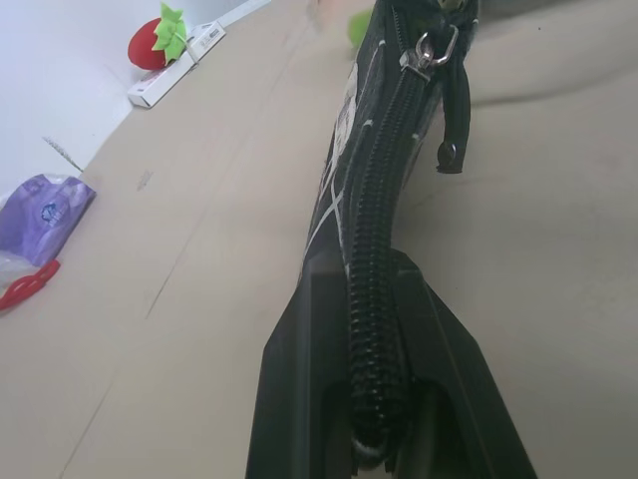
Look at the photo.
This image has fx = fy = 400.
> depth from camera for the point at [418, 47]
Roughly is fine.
4in
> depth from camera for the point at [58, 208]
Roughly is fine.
18in
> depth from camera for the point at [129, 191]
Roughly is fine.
18in
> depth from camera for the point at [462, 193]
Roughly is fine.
7in
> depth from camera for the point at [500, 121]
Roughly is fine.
7in
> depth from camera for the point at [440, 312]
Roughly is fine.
3in
